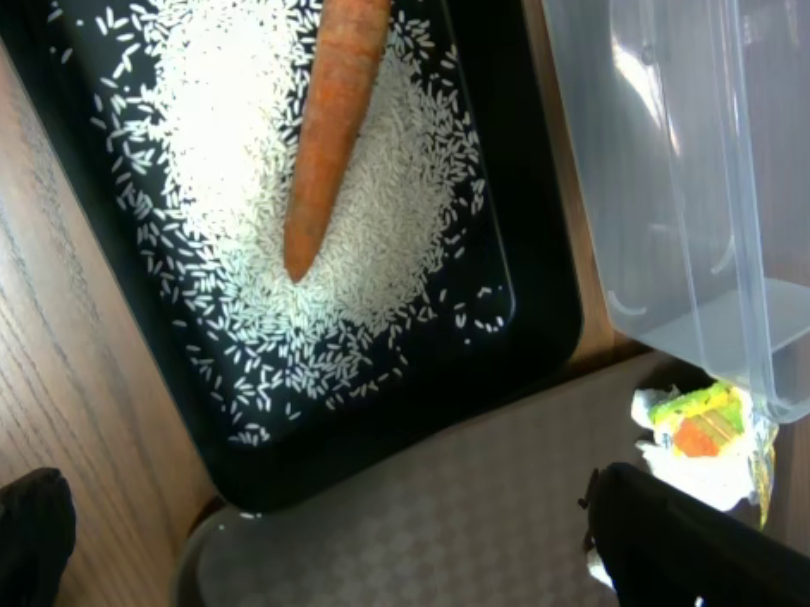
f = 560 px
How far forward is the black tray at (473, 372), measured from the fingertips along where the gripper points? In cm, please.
17.7 cm
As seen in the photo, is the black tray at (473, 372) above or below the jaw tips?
Above
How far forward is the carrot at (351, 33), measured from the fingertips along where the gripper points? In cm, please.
16.7 cm
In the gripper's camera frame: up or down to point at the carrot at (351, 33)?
Up
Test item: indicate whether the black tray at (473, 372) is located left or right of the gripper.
Right
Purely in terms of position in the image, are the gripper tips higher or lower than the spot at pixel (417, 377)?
Lower
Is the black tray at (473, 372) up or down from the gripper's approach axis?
Down
